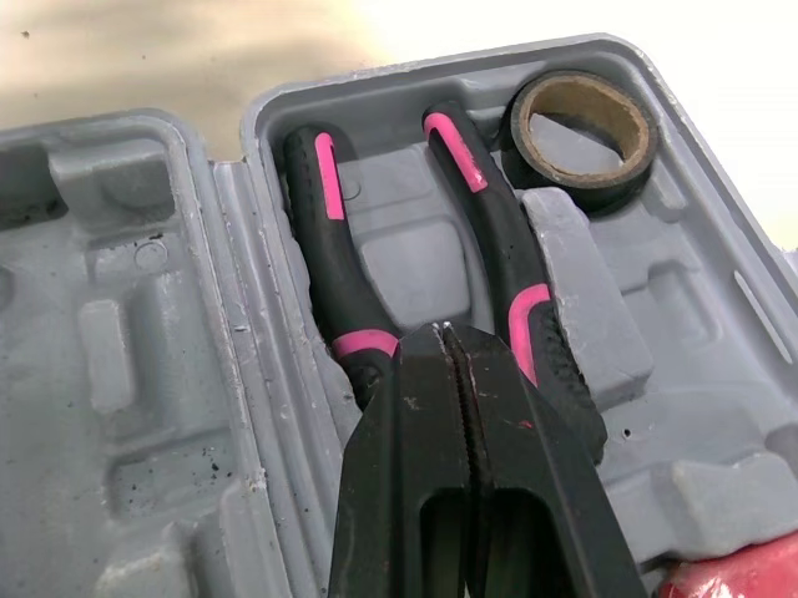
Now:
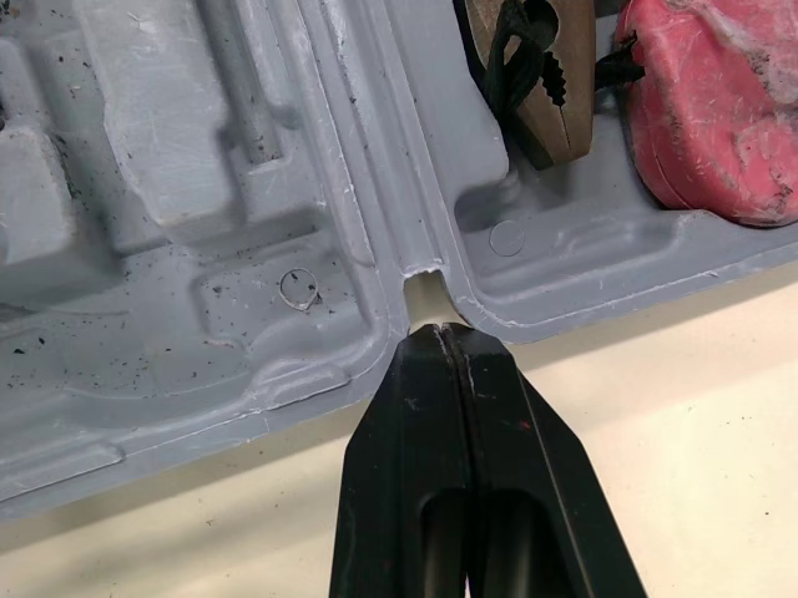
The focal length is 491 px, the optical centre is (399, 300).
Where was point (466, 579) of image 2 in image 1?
on the gripper
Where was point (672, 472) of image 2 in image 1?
out of view
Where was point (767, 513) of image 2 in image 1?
out of view
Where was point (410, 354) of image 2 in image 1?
on the gripper
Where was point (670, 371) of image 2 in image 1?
out of view
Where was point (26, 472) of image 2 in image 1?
out of view
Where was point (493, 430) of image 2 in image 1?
on the gripper
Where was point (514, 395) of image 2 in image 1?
on the gripper
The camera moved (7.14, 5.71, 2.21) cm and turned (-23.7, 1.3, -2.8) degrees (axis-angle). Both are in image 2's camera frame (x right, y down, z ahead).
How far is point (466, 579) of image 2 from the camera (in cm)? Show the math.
In image 1: it moves with the camera, so can't triangulate
Depth by eye: about 6.4 cm
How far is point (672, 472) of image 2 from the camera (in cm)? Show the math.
In image 1: out of view, so can't triangulate
Depth by eye: about 12.4 cm
